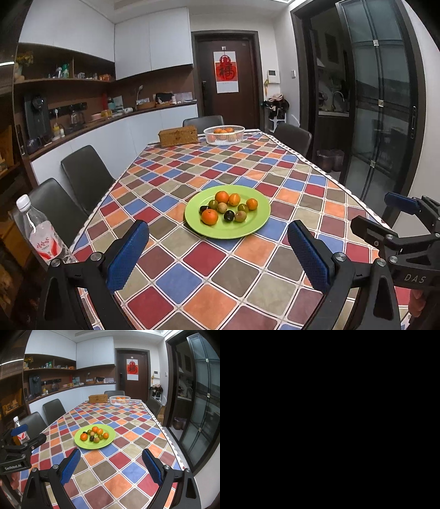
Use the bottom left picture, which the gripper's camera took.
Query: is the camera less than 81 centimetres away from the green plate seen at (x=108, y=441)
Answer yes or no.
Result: yes
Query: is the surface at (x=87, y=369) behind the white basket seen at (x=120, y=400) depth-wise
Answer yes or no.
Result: yes
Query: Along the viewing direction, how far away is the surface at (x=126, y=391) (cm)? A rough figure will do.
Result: 239 centimetres
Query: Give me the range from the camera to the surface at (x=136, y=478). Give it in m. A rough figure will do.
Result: 0.24 metres
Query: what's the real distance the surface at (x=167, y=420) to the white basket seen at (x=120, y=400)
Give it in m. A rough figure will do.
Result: 1.59 metres
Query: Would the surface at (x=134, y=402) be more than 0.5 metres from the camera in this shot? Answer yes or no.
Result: yes
